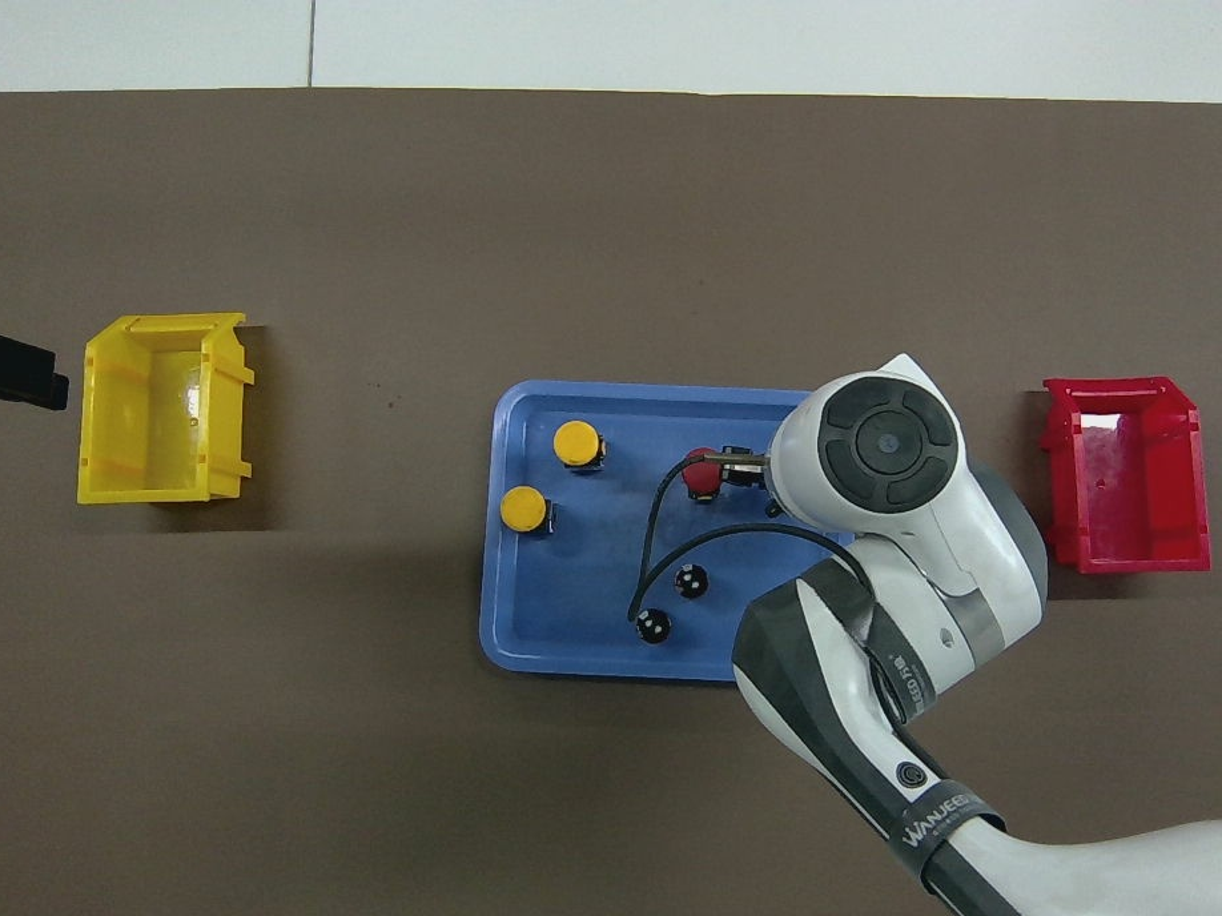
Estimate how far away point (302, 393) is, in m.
0.866
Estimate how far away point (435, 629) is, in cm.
84.5
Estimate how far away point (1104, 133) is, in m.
0.890
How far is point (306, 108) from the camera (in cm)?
89.4
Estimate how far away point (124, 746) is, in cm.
82.6
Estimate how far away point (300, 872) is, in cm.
81.1
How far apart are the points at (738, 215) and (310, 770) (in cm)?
65.3
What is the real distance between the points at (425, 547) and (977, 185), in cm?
63.4
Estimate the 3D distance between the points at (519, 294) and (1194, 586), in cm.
68.9
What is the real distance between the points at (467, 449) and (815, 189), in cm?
41.9
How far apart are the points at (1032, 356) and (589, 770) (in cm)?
57.0
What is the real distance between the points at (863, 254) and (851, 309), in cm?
5.5
